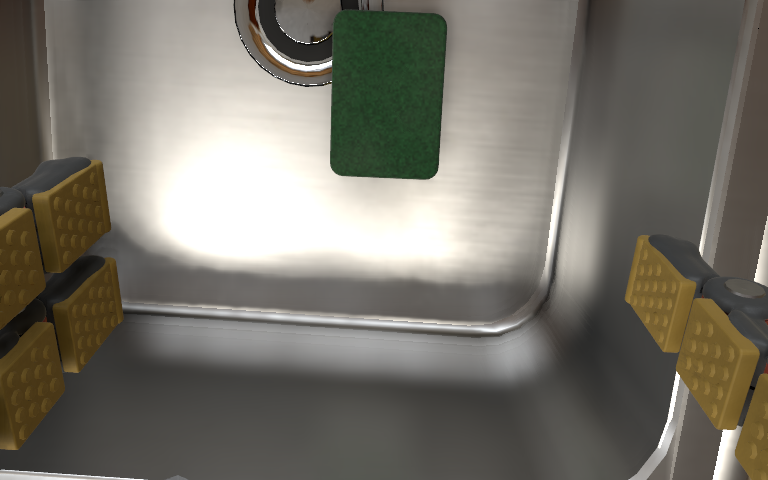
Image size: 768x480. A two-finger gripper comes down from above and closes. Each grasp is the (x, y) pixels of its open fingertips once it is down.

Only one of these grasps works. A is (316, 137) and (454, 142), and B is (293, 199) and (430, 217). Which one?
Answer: A

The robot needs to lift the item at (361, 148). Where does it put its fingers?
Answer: [[318, 92], [458, 99]]

